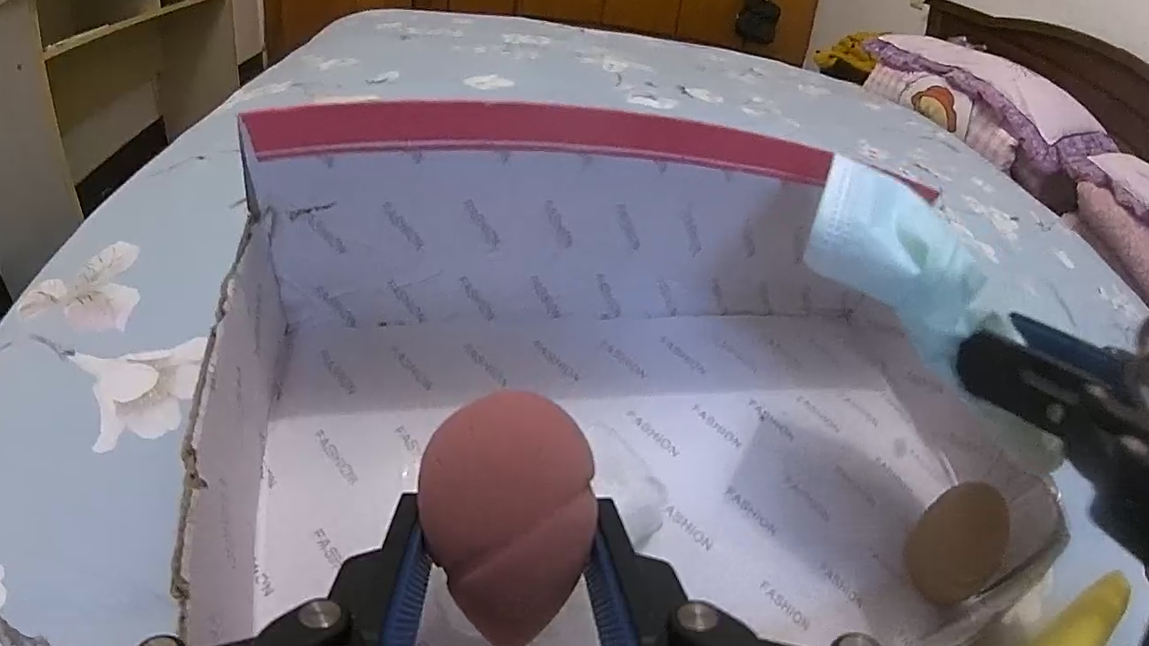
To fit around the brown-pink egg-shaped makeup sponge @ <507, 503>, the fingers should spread 0.034 meters.
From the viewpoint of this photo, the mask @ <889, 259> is 0.120 meters away.
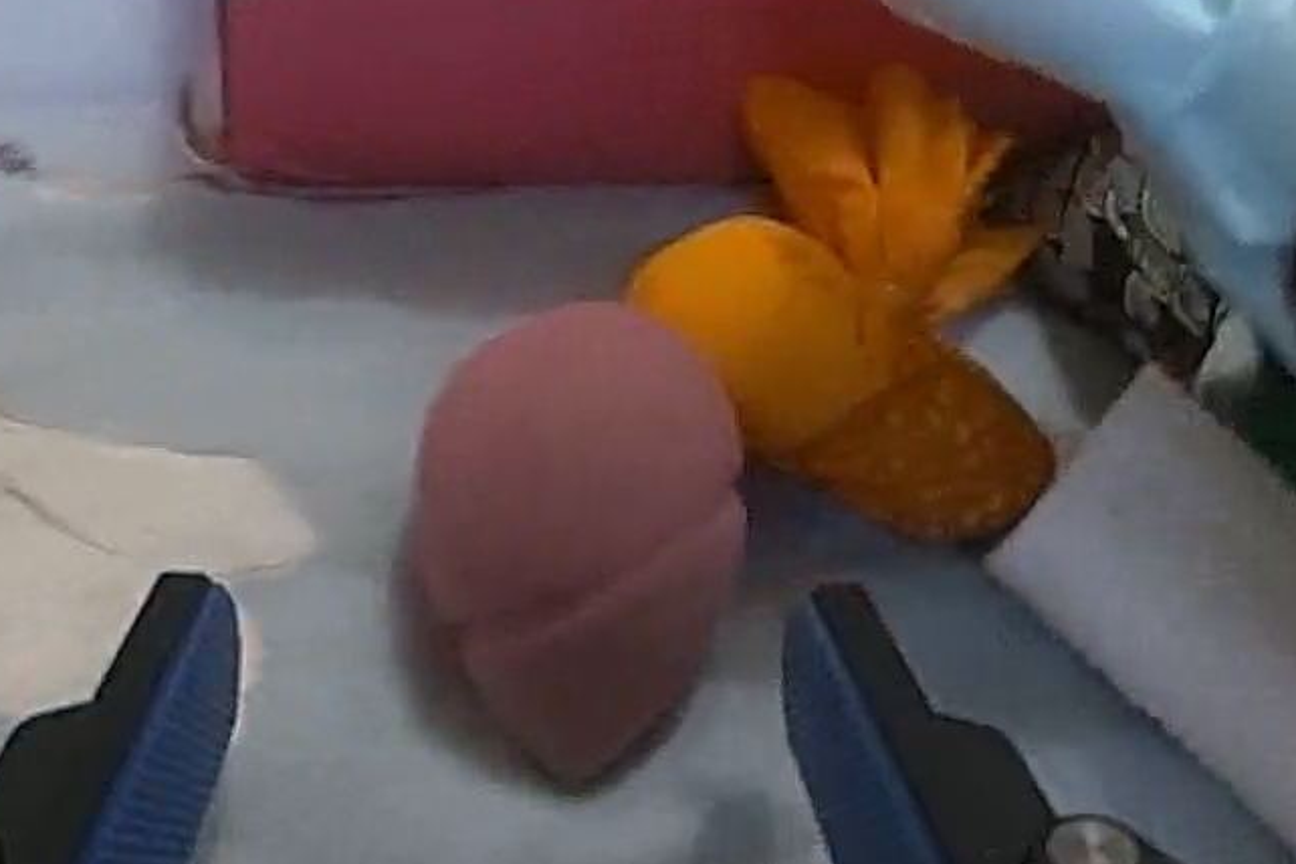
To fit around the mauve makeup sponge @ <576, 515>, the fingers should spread 0.036 meters.
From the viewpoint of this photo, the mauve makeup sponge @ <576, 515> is 0.126 meters away.
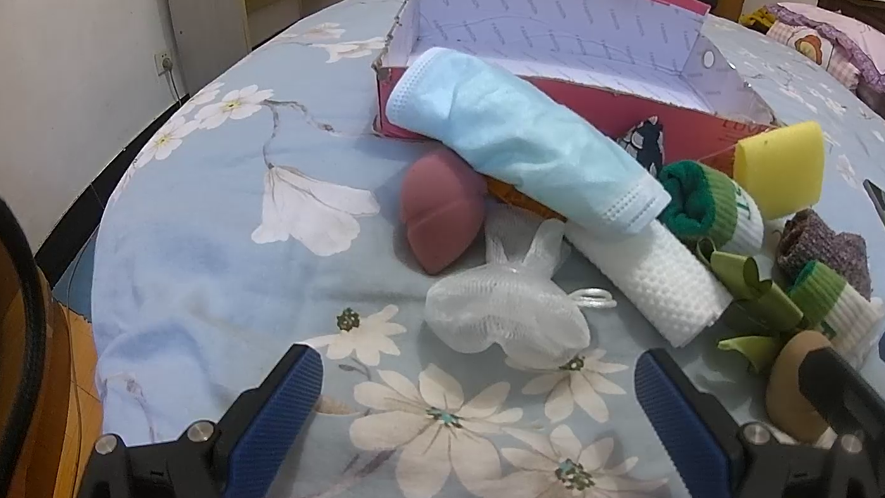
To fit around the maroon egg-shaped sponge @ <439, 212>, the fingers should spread 0.040 meters.
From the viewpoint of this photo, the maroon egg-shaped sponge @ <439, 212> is 0.155 meters away.
